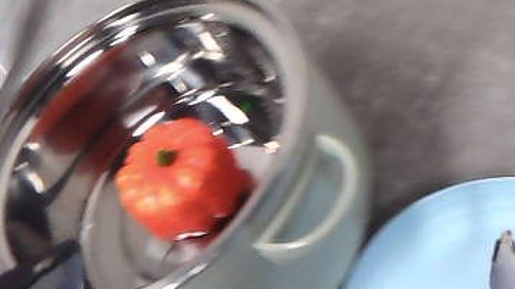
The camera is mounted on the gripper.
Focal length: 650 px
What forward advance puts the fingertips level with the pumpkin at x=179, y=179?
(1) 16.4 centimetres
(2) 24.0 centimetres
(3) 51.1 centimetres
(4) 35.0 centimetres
2

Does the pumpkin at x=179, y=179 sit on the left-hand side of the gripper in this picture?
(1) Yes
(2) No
1

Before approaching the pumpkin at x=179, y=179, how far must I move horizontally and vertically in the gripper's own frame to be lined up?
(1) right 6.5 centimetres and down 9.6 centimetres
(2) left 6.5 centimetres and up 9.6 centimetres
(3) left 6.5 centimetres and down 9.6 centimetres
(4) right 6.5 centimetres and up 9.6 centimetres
3

